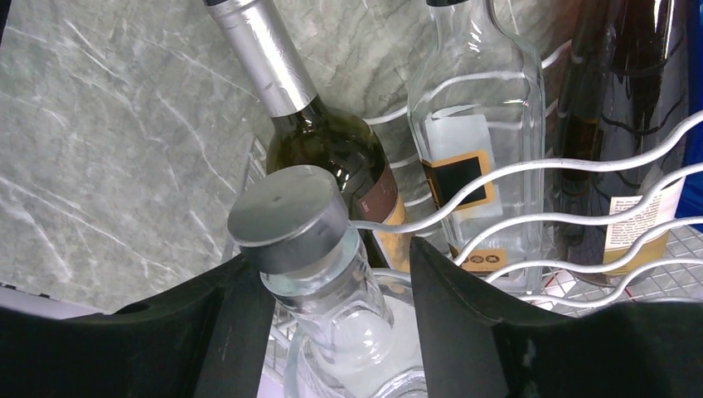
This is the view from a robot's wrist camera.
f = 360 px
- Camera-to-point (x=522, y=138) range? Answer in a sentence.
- From the lens, point (x=522, y=138) is about 0.181 m away.
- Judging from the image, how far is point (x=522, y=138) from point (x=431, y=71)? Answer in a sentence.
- The estimated distance from point (x=431, y=71) to point (x=522, y=138) is 0.057 m.
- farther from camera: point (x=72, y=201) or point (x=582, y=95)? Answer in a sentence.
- Comparing point (x=582, y=95) and point (x=72, y=201), the more distant object is point (x=72, y=201).
